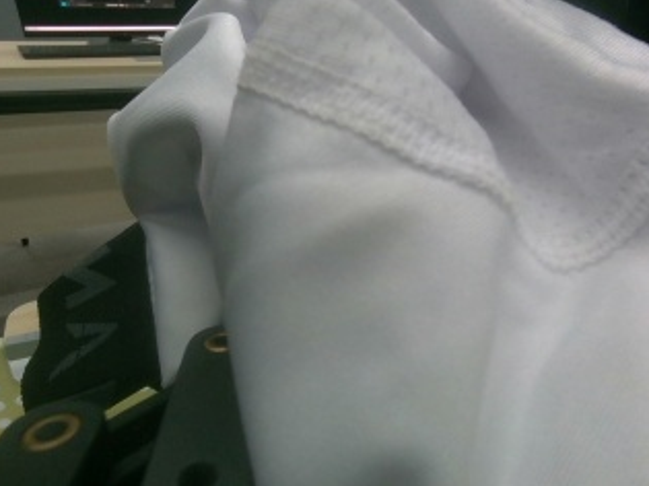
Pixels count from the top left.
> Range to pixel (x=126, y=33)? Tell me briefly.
1.45 meters.
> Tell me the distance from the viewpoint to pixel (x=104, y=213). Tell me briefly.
It's about 1.34 meters away.
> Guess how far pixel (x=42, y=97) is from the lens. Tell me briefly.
Approximately 0.87 meters.
